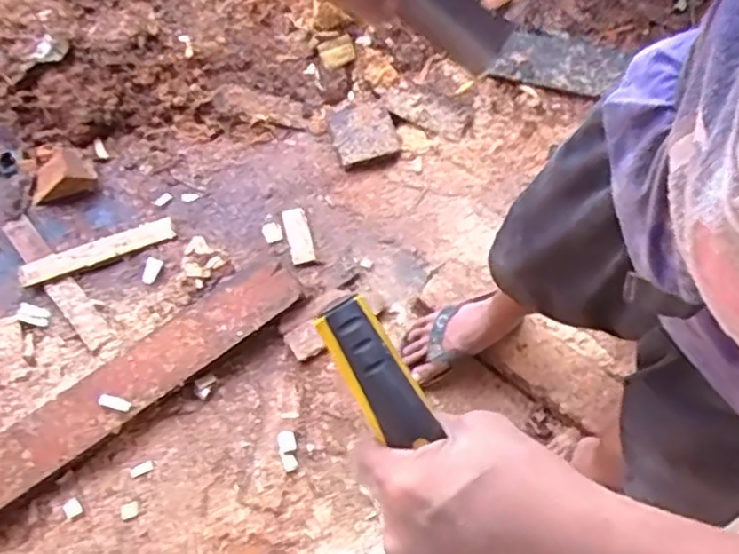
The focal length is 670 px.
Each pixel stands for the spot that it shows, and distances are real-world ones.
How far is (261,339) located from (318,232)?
0.823ft

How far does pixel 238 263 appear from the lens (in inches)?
52.10

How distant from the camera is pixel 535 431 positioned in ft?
4.020

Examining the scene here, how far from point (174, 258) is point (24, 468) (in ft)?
1.495

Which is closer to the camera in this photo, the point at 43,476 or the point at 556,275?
the point at 556,275

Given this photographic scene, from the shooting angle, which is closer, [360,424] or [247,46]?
[360,424]

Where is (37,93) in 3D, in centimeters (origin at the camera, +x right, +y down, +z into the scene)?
(-68.2, -37.7, 136.7)

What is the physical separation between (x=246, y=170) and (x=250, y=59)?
9.29 inches

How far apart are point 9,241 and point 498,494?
52.10 inches

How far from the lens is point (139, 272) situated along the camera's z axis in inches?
52.03

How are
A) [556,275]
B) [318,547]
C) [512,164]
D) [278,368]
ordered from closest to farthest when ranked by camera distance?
[556,275] < [318,547] < [278,368] < [512,164]

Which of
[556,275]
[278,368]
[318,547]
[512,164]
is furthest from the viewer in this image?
[512,164]

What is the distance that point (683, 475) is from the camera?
0.624m

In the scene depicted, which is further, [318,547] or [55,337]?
[55,337]

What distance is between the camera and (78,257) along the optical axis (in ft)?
4.315

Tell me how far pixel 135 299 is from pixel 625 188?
3.401 feet

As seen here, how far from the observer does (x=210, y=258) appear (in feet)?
4.319

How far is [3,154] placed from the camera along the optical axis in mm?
1404

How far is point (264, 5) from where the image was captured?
1381 millimetres

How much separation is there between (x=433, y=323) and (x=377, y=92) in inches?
21.08

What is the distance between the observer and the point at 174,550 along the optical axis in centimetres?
112.4

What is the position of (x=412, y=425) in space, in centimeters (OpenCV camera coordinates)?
(2.0, 7.0, 31.4)

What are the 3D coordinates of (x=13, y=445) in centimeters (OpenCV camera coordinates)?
(-60.2, 28.5, 112.6)
